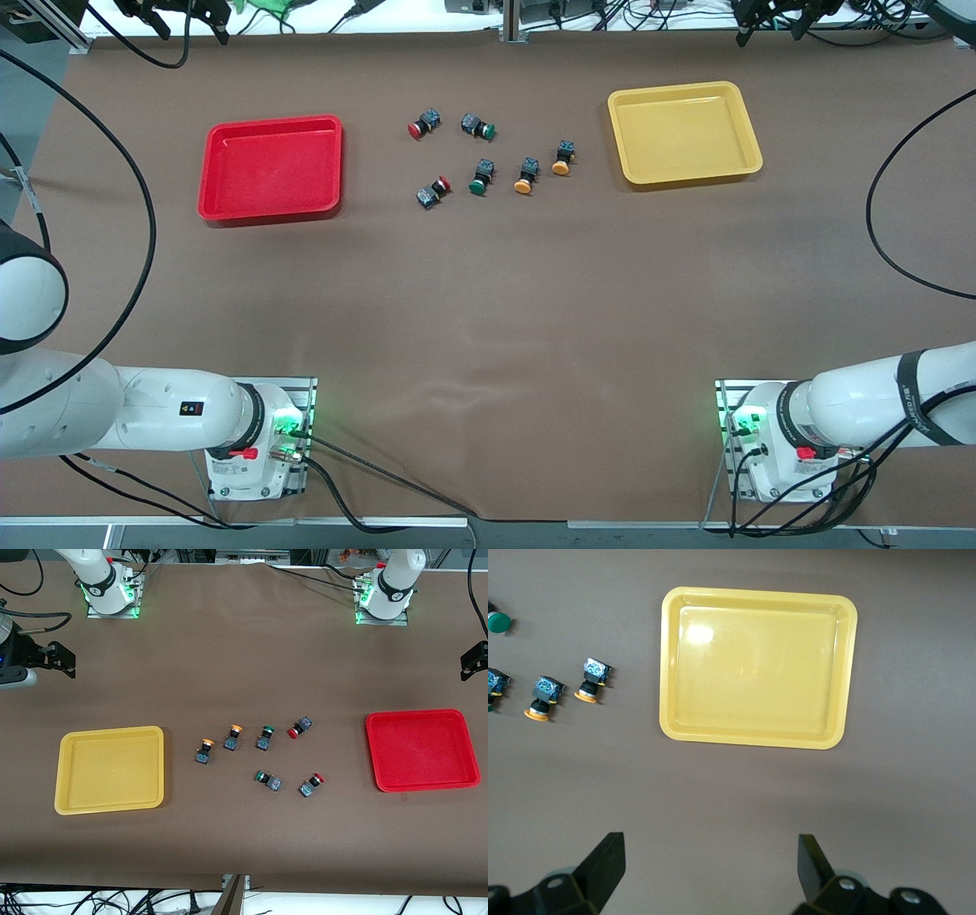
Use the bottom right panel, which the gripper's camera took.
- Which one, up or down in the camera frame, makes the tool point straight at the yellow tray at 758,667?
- up
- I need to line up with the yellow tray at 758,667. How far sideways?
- right 5.9 centimetres
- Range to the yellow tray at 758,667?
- 54.5 centimetres
